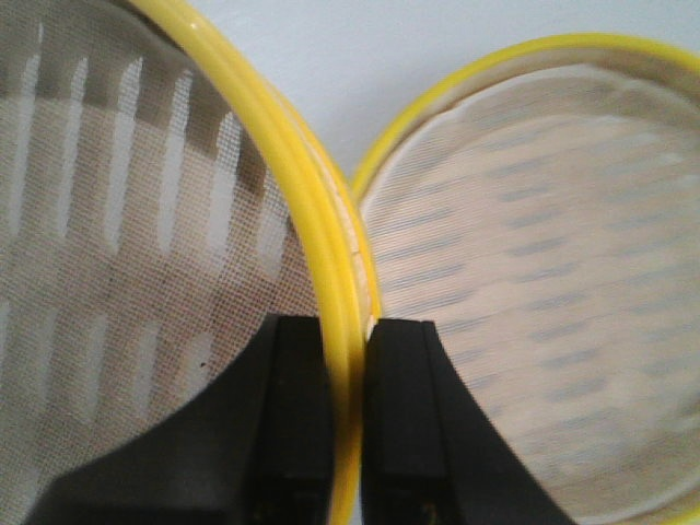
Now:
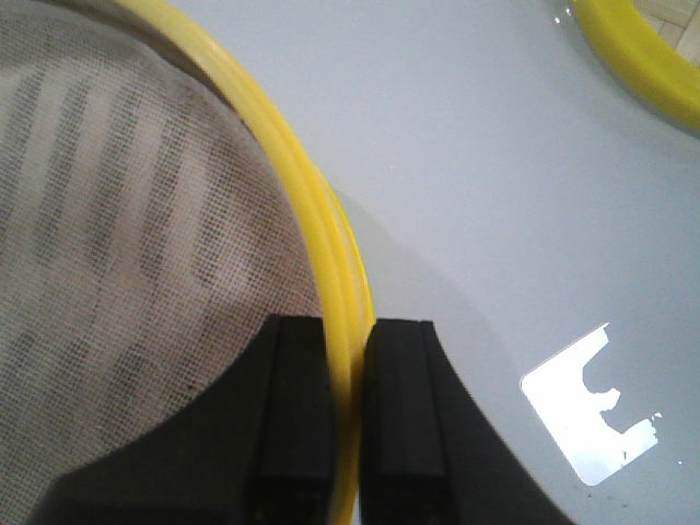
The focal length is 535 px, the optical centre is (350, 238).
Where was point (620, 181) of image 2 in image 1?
out of view
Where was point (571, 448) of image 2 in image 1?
out of view
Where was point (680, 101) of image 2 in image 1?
out of view
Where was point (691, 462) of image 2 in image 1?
out of view
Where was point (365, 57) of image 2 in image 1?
out of view
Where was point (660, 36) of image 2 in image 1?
out of view
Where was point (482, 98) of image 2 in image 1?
out of view
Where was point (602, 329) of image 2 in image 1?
out of view
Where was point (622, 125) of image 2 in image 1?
out of view
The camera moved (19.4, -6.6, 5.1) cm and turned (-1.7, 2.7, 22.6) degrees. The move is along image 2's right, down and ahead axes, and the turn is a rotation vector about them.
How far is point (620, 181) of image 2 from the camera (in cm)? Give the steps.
In image 1: out of view, so can't triangulate
Depth ≈ 24.8 cm
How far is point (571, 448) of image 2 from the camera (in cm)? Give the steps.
In image 1: out of view, so can't triangulate
Depth ≈ 23.0 cm
